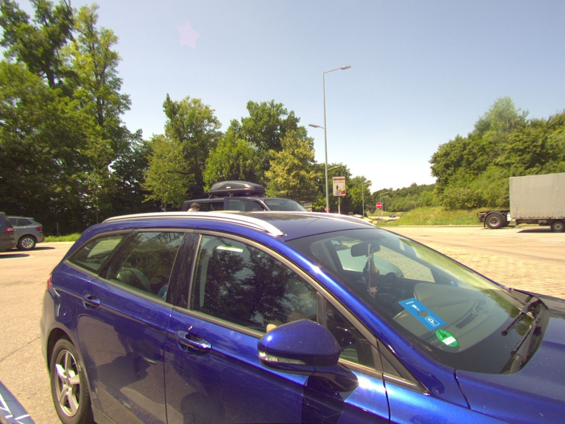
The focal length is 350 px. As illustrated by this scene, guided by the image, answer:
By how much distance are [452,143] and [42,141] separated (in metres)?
47.8

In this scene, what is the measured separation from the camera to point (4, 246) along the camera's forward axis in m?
12.8

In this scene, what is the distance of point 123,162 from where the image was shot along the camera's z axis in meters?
38.0

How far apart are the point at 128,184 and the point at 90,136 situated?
11.3m

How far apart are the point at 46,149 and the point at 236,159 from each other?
16.0m

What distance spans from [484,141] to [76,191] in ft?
160

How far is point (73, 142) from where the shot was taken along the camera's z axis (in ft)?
95.1

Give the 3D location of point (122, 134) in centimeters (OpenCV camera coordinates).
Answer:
(-1677, -784, 3634)

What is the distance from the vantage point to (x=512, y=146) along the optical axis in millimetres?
37657

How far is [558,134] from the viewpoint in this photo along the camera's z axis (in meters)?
41.1

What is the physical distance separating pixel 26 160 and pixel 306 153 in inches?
804

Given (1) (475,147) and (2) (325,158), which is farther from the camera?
(1) (475,147)

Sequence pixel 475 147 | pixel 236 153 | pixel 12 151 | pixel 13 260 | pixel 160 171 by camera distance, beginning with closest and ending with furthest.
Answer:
pixel 13 260 < pixel 12 151 < pixel 160 171 < pixel 236 153 < pixel 475 147

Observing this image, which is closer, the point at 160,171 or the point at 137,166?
the point at 160,171

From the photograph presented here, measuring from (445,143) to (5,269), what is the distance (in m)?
53.3

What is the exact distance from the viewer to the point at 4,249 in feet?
42.1

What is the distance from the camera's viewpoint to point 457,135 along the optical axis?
48637 millimetres

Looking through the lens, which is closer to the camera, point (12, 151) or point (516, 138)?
point (12, 151)

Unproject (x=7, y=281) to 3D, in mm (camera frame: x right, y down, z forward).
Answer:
(-6445, 1583, 8093)

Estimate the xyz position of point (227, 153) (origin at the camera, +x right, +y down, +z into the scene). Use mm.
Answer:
(-5435, -5632, 34840)

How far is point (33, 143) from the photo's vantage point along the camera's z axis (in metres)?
26.5

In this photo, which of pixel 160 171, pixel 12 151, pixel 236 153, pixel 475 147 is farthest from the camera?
pixel 475 147

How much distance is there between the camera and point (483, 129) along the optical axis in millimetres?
49877
